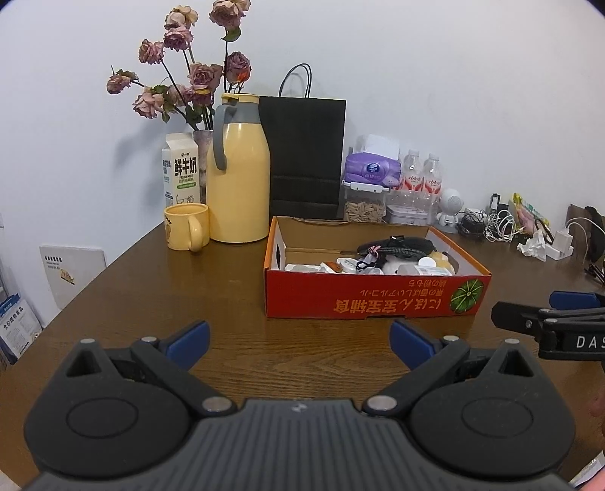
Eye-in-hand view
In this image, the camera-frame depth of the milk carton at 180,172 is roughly 60.2 cm.
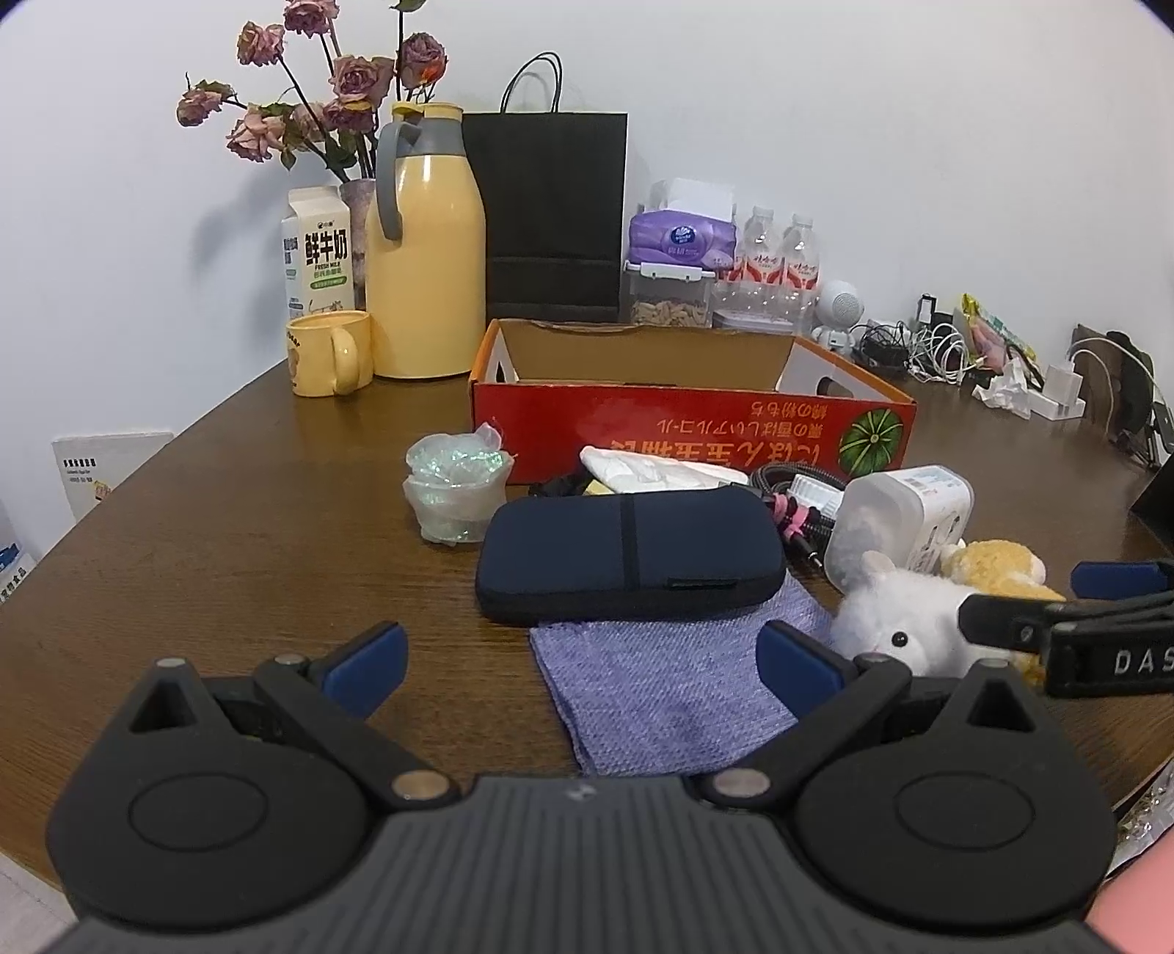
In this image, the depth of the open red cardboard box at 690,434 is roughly 35.6 cm.
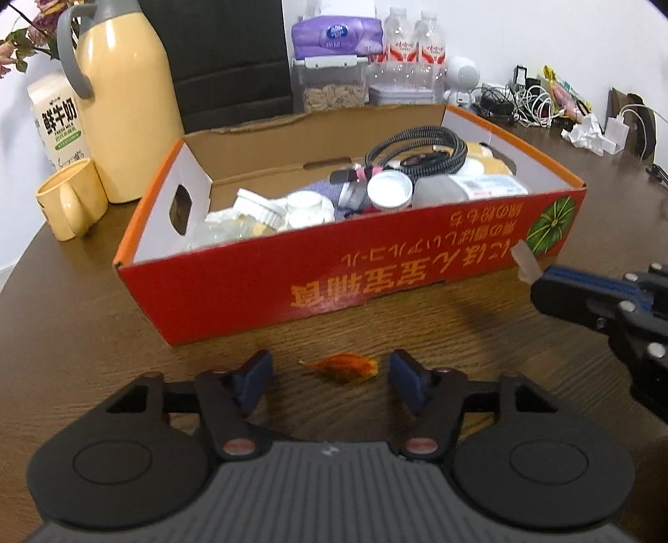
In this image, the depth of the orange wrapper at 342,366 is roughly 15.9 cm.
